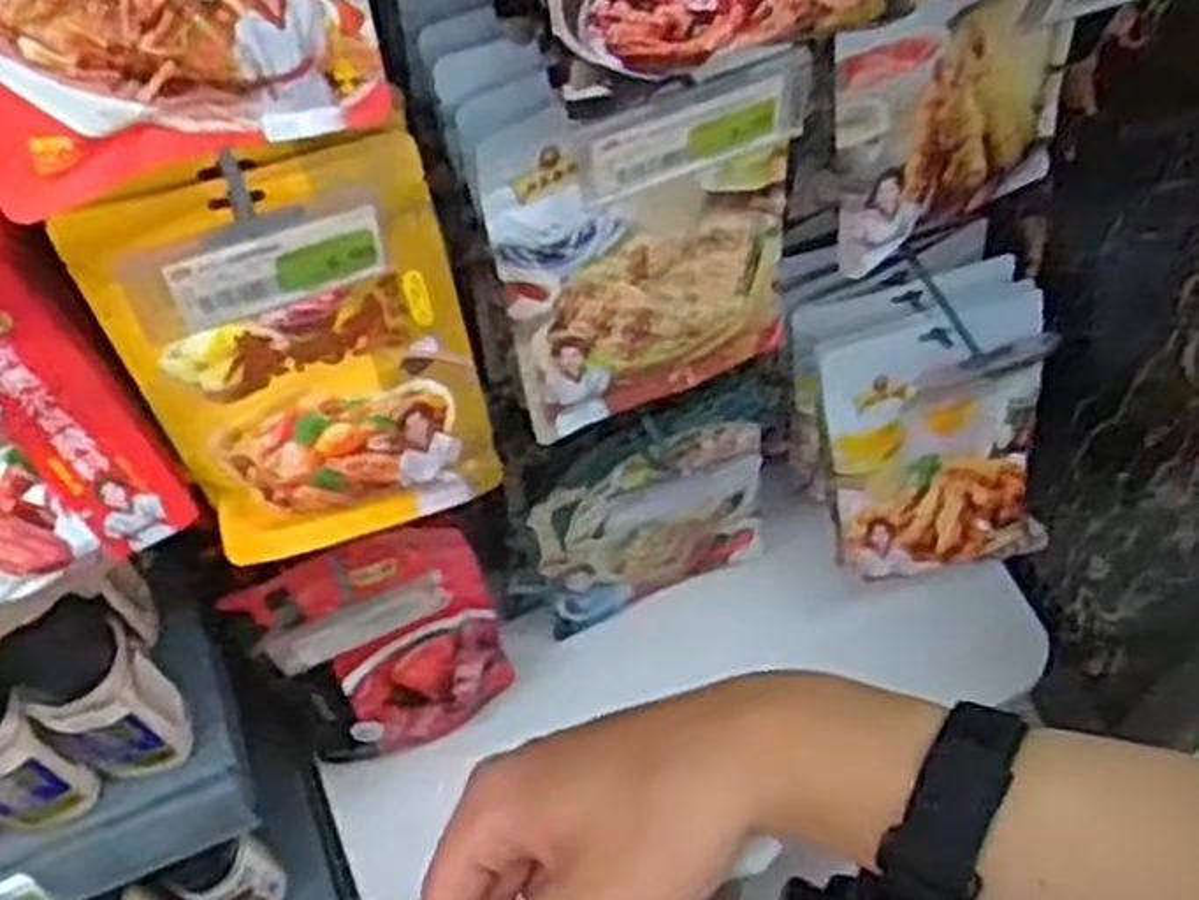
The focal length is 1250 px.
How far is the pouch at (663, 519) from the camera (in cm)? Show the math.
Edge pixels: (525, 523), (769, 414)
True size: about 19.6 cm
Size in the image = sqrt((769 - 525)^2 + (523 - 414)^2) = 267 px
Distance from the camera = focal length * true size / size in the image = 1250 * 19.6 / 267 = 91.8 cm
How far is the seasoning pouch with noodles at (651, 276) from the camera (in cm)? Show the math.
Edge pixels: (553, 109), (553, 443)
True size: about 17.3 cm
Size in the image = 443 - 109 = 334 px
Distance from the camera = focal length * true size / size in the image = 1250 * 17.3 / 334 = 64.7 cm
